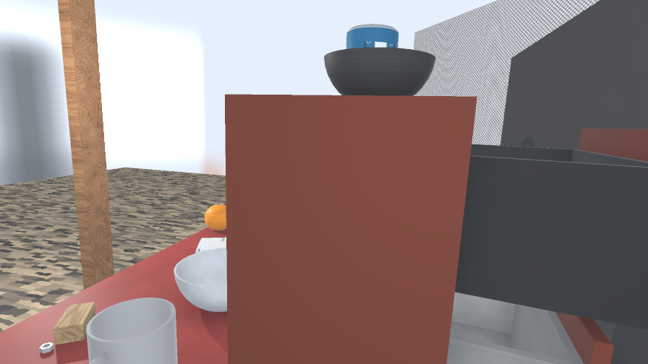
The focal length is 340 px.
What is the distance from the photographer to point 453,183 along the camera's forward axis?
26.3cm

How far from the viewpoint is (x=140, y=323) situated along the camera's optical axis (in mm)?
439

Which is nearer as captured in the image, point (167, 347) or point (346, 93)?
point (346, 93)

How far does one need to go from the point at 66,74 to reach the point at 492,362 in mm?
1906

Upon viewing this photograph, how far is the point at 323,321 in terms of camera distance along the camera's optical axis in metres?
0.323

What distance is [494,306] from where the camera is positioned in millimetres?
518

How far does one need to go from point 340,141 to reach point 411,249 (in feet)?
0.357

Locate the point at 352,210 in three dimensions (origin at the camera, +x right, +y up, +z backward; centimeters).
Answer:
(2.5, -2.5, -29.6)

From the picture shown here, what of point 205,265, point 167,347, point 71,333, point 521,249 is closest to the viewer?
point 521,249

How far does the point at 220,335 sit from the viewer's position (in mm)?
513

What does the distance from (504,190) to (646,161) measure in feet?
0.464

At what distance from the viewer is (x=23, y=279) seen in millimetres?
1881

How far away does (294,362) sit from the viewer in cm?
34.3

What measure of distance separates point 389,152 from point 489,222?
0.102m

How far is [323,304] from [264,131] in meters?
0.174

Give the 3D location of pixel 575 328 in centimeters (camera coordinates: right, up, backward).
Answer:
(22.7, -13.3, -30.4)

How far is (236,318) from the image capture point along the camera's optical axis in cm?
36.2

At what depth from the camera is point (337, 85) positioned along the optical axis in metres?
0.350

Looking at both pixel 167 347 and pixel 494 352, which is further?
pixel 167 347

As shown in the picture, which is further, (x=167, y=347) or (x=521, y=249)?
(x=167, y=347)

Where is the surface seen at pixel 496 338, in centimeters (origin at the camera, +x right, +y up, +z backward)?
(25.8, -23.4, -50.3)

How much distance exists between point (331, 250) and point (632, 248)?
22.9 cm

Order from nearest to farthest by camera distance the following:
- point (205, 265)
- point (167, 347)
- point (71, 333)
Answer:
point (167, 347), point (71, 333), point (205, 265)
